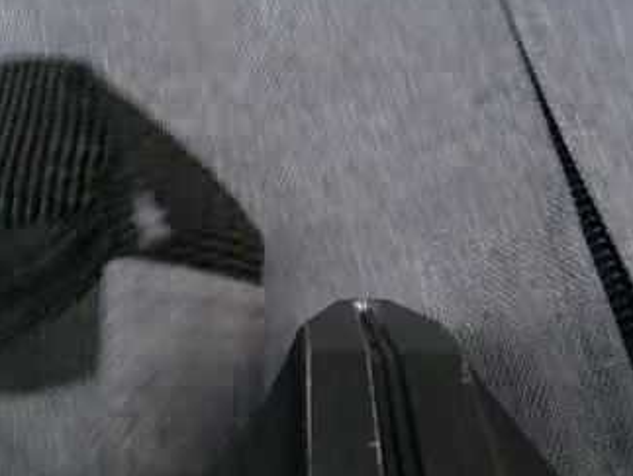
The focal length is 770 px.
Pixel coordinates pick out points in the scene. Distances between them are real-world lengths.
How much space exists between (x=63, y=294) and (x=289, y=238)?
30 millimetres

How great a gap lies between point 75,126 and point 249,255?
2.8 centimetres

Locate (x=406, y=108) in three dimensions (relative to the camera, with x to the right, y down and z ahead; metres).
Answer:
(0.012, -0.017, 0.106)

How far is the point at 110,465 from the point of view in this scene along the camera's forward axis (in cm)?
8.3

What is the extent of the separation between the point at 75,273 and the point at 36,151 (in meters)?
0.02

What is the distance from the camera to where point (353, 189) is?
0.343ft

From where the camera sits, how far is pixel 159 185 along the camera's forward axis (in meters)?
0.10

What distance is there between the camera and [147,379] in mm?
87

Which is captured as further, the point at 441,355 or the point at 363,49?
the point at 363,49

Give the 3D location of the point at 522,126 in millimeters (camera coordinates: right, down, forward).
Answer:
(27, -14, 102)

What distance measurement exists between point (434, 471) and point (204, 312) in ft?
0.13

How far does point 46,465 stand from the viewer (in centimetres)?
8.8

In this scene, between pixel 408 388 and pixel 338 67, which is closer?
pixel 408 388

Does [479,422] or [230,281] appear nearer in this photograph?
[479,422]

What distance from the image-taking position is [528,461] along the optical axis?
0.07 meters

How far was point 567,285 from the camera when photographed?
0.10 meters

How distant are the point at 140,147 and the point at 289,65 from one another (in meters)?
0.03

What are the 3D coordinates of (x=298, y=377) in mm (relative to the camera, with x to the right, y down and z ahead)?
(-2, 14, 74)

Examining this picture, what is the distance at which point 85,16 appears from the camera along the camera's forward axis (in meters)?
0.12

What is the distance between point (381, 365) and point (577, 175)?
0.04 metres

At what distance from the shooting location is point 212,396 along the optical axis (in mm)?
90
